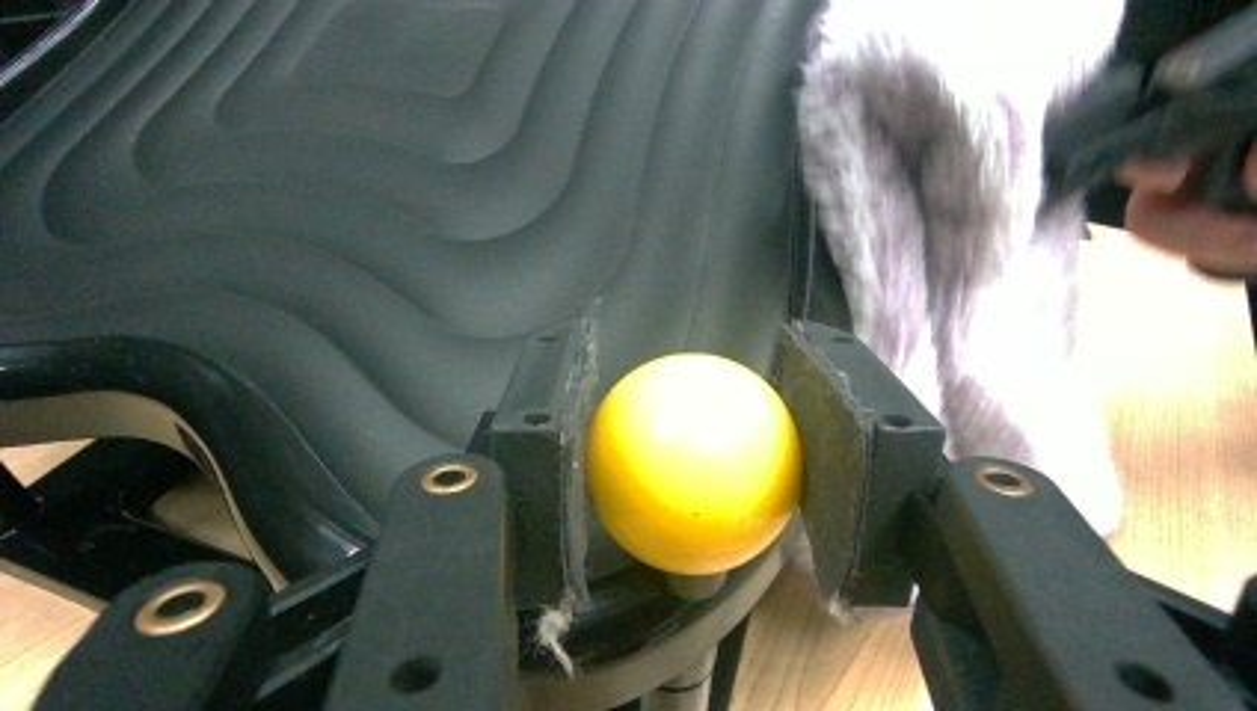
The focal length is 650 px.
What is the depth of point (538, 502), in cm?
7.5
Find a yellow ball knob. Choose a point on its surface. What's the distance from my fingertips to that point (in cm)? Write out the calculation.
Where the fingertips would meet: at (683, 399), depth ≈ 11.4 cm
Yellow ball knob: at (695, 463), depth ≈ 8.3 cm
Forward = object depth - fingertip depth = 8.3 - 11.4 = -3.1 cm
Right of the fingertips ≈ -0.1 cm
Down from the fingertips ≈ 0.6 cm
Total distance = √(forward² + right² + down²) = √((-3.1)² + (-0.1)² + 0.6²) = 3.2 cm
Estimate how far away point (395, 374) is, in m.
0.146
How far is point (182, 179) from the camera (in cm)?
19.1
